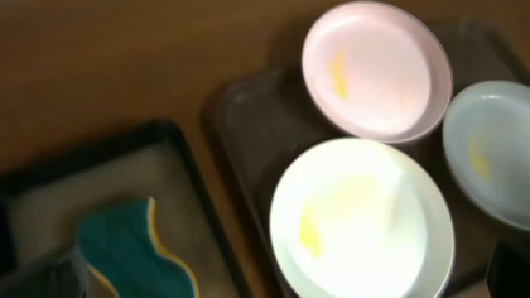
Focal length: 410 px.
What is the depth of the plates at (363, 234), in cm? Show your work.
True size: about 19.5 cm
Edges: (270, 234), (453, 234)
Apparent size = 453 - 270 = 183 px
Distance from the camera = focal length * true size / apparent size = 410 * 19.5 / 183 = 43.7 cm
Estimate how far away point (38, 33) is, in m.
0.491
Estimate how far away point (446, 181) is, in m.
0.466
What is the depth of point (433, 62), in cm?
52.1
